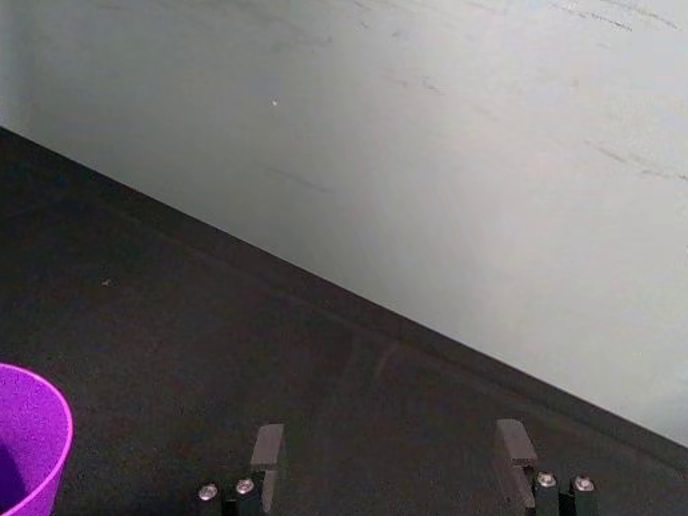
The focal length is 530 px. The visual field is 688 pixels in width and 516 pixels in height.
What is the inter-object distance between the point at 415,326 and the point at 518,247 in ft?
1.019

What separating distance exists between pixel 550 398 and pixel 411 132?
383 millimetres

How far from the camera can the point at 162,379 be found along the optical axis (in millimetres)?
304

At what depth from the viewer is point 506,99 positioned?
1.995ft

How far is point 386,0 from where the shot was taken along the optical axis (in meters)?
0.611

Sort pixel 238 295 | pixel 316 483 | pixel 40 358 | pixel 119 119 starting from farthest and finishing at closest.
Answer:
pixel 119 119 → pixel 238 295 → pixel 40 358 → pixel 316 483

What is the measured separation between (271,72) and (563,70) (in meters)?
0.362

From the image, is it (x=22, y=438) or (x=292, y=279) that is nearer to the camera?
(x=22, y=438)

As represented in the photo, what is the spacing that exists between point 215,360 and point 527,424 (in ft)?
0.695

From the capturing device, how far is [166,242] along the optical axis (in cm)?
41.8

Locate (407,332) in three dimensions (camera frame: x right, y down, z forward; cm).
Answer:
(4.9, 5.7, 40.4)

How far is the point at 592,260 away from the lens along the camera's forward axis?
646mm

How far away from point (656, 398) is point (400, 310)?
357mm

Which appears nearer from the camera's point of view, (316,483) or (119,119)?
(316,483)

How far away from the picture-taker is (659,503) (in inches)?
13.29

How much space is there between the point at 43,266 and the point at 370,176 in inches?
17.08

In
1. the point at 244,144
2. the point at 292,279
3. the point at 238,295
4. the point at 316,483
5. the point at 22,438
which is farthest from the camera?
the point at 244,144

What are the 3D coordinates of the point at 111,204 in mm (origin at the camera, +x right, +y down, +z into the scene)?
(-194, -45, 438)

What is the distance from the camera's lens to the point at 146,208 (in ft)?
1.484

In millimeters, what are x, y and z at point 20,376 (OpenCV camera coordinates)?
(-105, 39, 172)

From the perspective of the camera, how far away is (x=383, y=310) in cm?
42.3

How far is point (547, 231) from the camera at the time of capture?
0.650m

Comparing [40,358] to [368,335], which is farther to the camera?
[368,335]
